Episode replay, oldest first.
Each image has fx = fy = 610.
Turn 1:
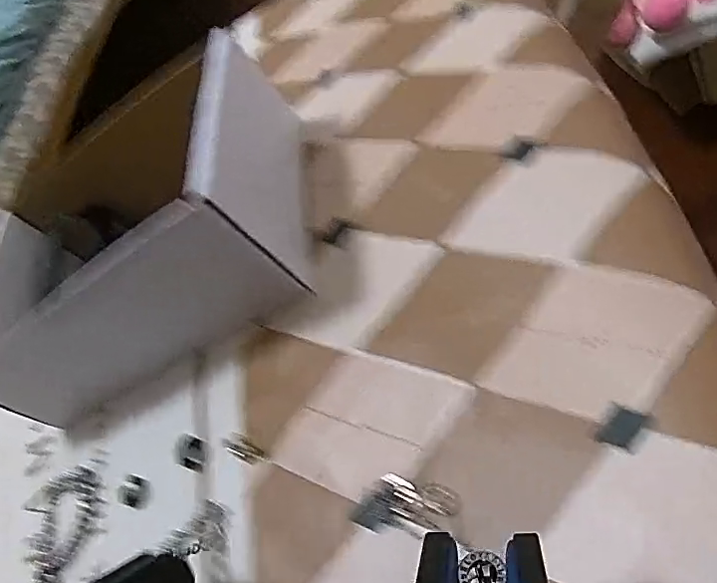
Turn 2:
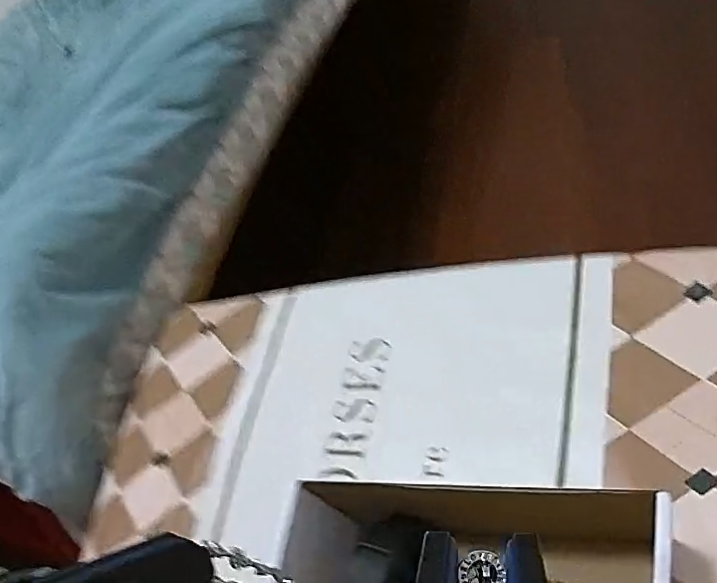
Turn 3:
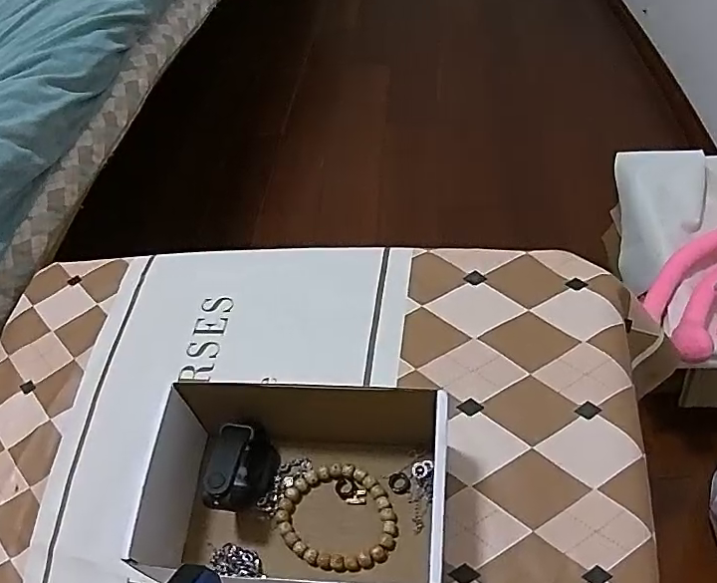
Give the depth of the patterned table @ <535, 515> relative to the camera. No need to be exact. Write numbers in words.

Thirty-six centimetres.

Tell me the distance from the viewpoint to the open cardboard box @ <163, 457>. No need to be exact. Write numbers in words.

Thirty-six centimetres.

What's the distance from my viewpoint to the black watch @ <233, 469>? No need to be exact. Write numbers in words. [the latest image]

Thirty-five centimetres.

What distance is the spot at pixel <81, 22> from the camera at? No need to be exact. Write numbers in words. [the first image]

One hundred five centimetres.

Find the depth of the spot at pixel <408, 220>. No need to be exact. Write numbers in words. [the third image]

One hundred twenty-two centimetres.

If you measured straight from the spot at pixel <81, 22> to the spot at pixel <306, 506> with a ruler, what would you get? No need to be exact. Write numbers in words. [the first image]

One hundred eighteen centimetres.

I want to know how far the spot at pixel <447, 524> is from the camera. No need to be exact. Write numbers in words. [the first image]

Seventeen centimetres.

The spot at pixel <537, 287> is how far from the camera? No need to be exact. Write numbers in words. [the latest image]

Forty-eight centimetres.

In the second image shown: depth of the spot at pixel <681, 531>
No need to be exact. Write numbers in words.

Twenty-five centimetres.

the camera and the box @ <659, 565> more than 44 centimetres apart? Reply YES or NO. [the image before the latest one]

NO.

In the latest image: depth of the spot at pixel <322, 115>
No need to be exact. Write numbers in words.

One hundred fifty-two centimetres.

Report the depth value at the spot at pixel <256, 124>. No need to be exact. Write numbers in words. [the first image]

Twenty-six centimetres.

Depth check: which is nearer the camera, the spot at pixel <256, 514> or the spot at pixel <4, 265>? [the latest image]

The spot at pixel <256, 514>.

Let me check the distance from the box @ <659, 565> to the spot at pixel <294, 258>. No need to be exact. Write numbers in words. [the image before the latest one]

One hundred fifteen centimetres.

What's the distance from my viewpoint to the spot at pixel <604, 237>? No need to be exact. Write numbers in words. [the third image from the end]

Twenty centimetres.

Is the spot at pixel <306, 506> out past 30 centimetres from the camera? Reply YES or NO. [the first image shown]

NO.

